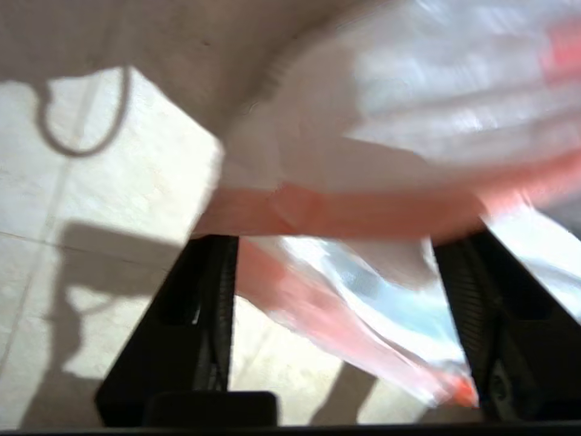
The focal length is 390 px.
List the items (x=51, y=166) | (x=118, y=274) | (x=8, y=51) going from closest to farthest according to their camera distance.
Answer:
(x=8, y=51) → (x=51, y=166) → (x=118, y=274)

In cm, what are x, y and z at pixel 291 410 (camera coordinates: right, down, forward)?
(0.1, 33.8, 68.4)

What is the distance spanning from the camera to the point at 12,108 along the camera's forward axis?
0.349 m

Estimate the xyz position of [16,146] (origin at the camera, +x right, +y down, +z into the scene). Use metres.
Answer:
(-0.251, -0.066, 0.363)

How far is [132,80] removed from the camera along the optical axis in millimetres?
370

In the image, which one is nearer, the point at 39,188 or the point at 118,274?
the point at 39,188

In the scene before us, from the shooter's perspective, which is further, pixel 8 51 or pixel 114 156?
pixel 114 156

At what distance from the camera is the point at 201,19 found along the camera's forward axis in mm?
367

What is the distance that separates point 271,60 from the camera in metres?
0.405

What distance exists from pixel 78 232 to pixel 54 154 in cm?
8.7

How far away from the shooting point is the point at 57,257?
42.3cm

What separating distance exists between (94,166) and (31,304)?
181 millimetres

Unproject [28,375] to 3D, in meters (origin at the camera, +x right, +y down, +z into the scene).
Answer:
(-0.320, 0.193, 0.480)

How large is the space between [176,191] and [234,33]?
172 mm

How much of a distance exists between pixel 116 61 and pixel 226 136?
4.81 inches

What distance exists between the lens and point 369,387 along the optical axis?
732mm

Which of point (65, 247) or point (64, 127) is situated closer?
point (64, 127)

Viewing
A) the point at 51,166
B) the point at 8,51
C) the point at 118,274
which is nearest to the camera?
the point at 8,51

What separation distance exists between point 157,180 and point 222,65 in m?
0.137

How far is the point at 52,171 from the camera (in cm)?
38.3

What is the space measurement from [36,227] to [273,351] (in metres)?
0.360

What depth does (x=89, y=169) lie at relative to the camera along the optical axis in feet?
1.290

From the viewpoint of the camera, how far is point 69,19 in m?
0.335
